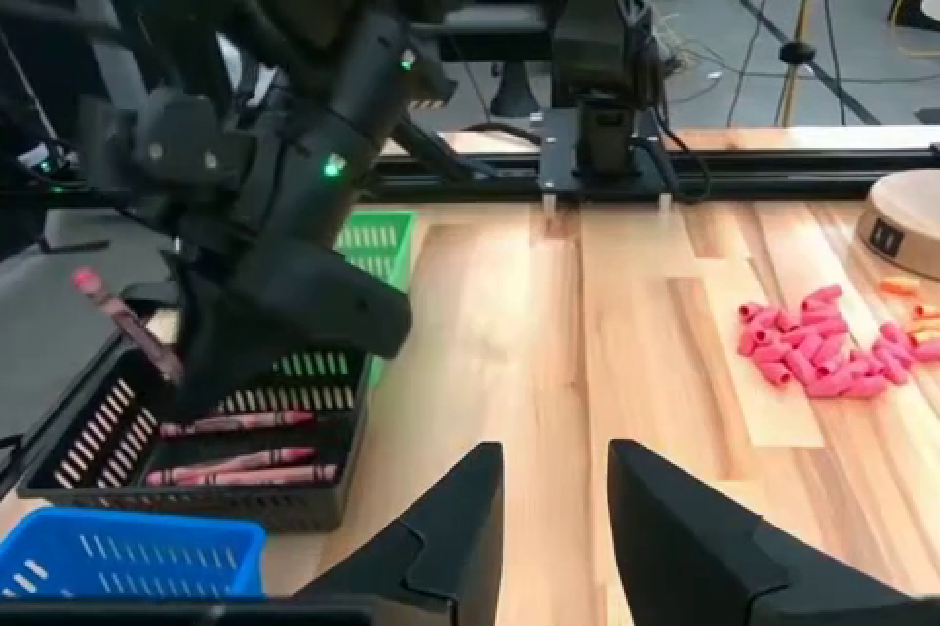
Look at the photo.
1. How far forward, along the gripper's axis, is the black tray at (88, 465) from the tips of the jaws?
1) 27 centimetres
2) 19 centimetres
2)
2. Tell me how much farther the gripper must advance to line up with the pink crayon at (773, 371).
1) 14 centimetres
2) 27 centimetres
2)
3. Estimate how far the green basket at (375, 240) sits to the left or right of the gripper tips.
1) left: 11 centimetres
2) right: 11 centimetres
1)
